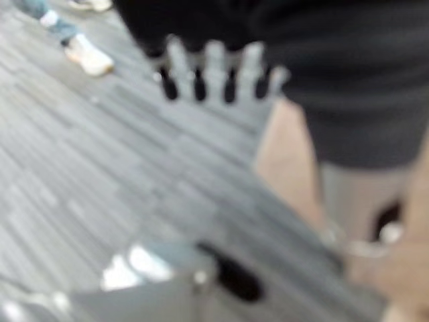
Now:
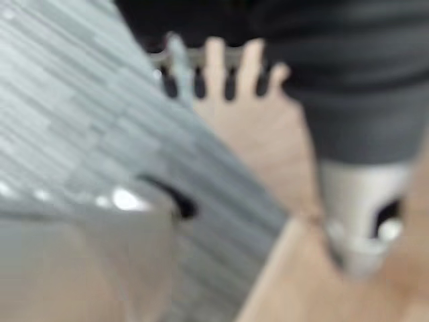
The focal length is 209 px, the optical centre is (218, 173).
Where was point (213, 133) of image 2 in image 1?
[274, 194]
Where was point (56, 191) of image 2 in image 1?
[115, 257]
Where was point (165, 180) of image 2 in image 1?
[223, 248]
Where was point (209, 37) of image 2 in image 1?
on the gripper
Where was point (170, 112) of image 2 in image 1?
[227, 173]
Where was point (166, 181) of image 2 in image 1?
[224, 249]
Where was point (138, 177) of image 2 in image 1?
[194, 244]
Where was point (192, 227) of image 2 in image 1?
[255, 311]
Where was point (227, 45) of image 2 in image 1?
on the gripper
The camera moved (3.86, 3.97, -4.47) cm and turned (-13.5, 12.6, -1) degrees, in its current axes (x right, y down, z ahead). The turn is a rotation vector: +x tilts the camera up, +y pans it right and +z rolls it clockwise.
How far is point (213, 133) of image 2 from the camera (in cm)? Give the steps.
In image 1: (274, 194)
Lens distortion: small
With the camera's turn undone = (274, 194) rotated by (13.5, -12.6, 1) degrees = (227, 145)
Shift in x = 227 − 213 = 14 px
Pixels from centre = 227 − 218 = 9 px
Depth = (focal length × move right − pixels from centre × move ahead) / shift = (209 × 3.86 − 9 × (-4.47)) / 14 = (806.74 − (-40.23)) / 14 = 846.97 / 14 = 60.5 cm
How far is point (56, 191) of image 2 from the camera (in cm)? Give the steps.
In image 1: (115, 257)
Lens distortion: small
With the camera's turn undone = (115, 257) rotated by (13.5, -12.6, 1) degrees = (59, 209)
Shift in y = 209 − 191 = 18 px
Pixels from centre = 209 − 173 = 36 px
Depth = (focal length × move down − pixels from centre × move ahead) / shift = (209 × 3.97 − 36 × (-4.47)) / 18 = (829.73 − (-160.92)) / 18 = 990.65 / 18 = 55.0 cm
